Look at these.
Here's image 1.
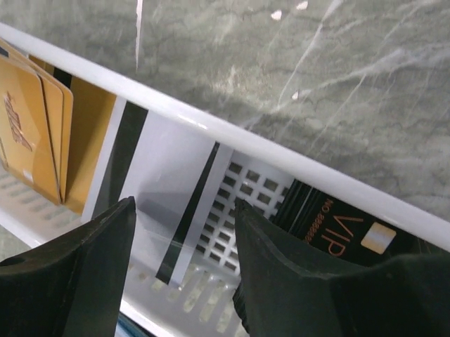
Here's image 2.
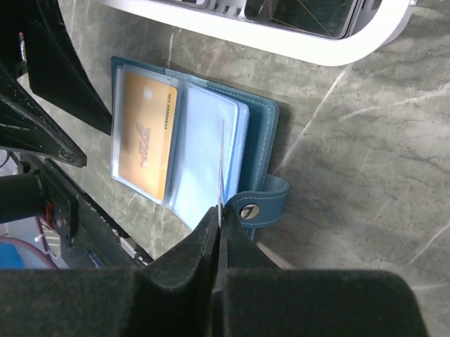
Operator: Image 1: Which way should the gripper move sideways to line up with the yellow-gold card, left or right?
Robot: left
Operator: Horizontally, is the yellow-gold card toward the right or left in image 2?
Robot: left
